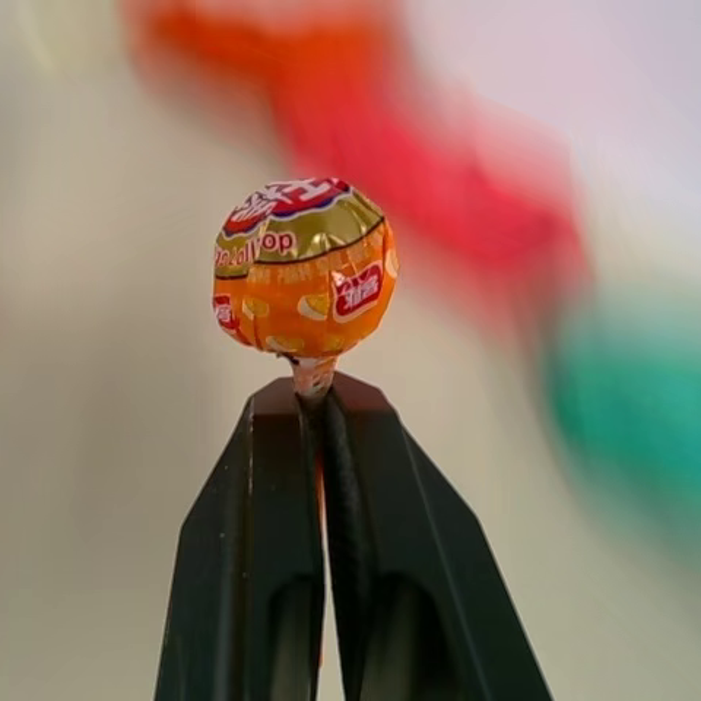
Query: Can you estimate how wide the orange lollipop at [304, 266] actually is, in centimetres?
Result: Approx. 2.8 cm
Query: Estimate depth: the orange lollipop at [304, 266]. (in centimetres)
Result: Approx. 8.0 cm
